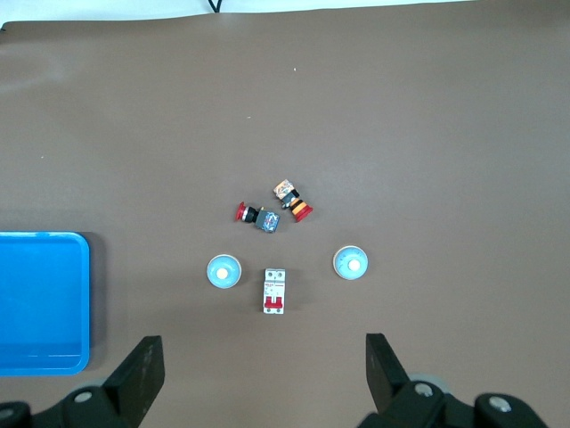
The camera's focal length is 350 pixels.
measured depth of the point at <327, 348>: 66 centimeters
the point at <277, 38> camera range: 66 centimeters
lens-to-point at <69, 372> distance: 62 centimeters
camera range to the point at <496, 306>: 66 centimeters
